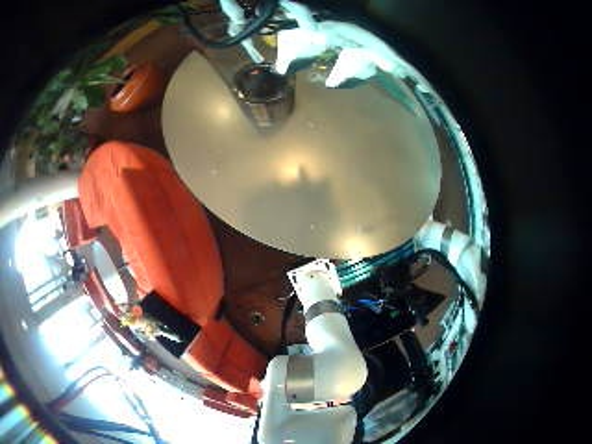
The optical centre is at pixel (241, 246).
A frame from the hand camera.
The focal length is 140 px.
how far is it pixel [237, 234] to pixel [282, 248]
Answer in a sentence. Answer: In the real scene, pixel [237, 234] and pixel [282, 248] are separated by 85.5 cm, point to point.
Check whether the distance from the camera to pixel [319, 274] exceeds 20 cm. Answer yes or no. Answer: yes
Find the depth of pixel [363, 259]. Answer in a sentence. Answer: Measured from the camera, pixel [363, 259] is 32.5 cm away.
Looking at this photo, what's the depth of pixel [237, 234]? Answer in a sentence. Answer: Along the camera's viewing axis, pixel [237, 234] is 115.6 cm out.
Compute the depth of pixel [295, 163] in camera coordinates. Answer in a sentence. Answer: The depth of pixel [295, 163] is 24.9 cm.
nearer the camera? pixel [213, 217] or pixel [221, 161]
Answer in a sentence. Answer: Of pixel [213, 217] and pixel [221, 161], the camera is closer to pixel [221, 161].
Are the camera and pixel [282, 248] less than 20 cm apart? Answer yes or no. Answer: no
Distance from pixel [363, 259] to pixel [295, 163]? Answer in a sentence. Answer: The distance from pixel [295, 163] to pixel [363, 259] is 33.7 cm.
